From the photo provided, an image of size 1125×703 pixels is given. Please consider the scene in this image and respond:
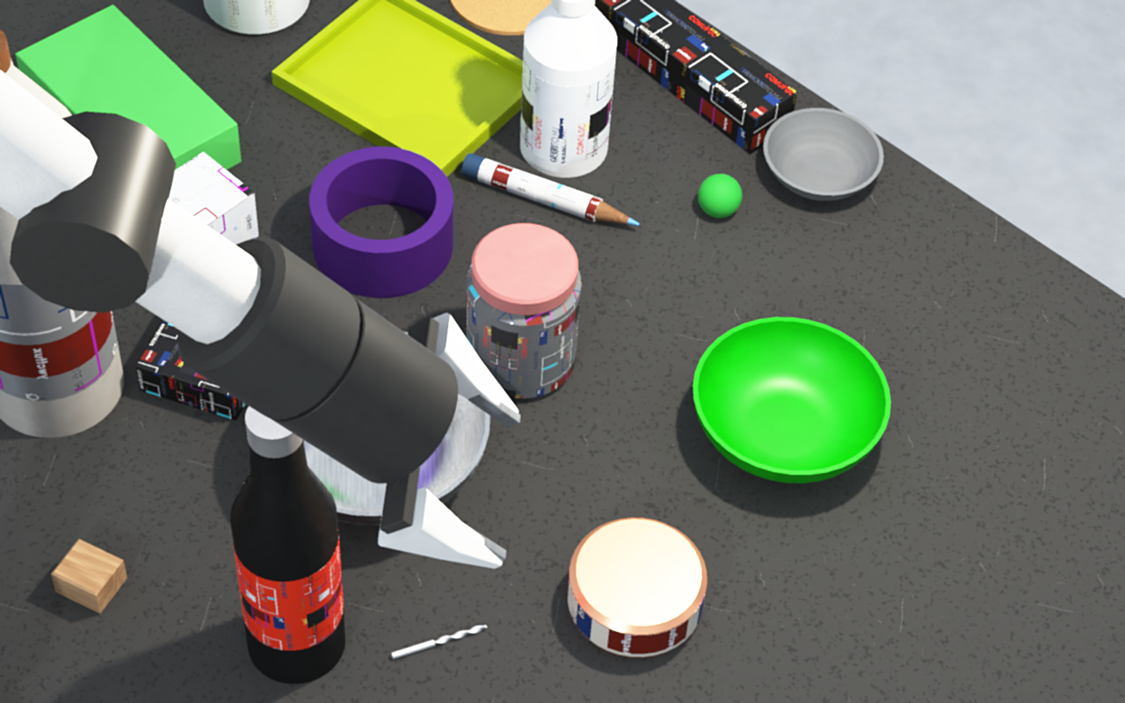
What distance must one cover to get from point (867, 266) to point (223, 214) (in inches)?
17.83

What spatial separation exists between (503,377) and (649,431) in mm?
104

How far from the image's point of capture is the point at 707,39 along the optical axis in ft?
5.361

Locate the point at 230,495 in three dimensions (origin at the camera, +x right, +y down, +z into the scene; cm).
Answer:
(-21.4, 9.3, 140.7)

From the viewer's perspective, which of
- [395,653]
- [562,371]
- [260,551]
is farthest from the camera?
[562,371]

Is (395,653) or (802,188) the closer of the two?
(395,653)

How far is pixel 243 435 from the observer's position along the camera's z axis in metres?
1.437

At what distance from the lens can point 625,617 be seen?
1321 millimetres

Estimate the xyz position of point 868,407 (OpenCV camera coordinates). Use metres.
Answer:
(0.203, 0.037, 1.447)

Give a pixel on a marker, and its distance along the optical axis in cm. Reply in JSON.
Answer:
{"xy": [541, 190], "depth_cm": 156.3}

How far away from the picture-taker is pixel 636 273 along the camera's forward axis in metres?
1.538

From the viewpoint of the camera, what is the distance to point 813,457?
1.440 m

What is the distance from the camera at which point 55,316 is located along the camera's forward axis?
52.74 inches

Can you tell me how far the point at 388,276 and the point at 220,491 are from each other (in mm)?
196

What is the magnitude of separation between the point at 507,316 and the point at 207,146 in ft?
0.960

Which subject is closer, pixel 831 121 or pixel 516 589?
pixel 516 589

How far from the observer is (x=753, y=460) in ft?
4.704

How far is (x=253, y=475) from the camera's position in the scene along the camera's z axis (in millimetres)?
1189
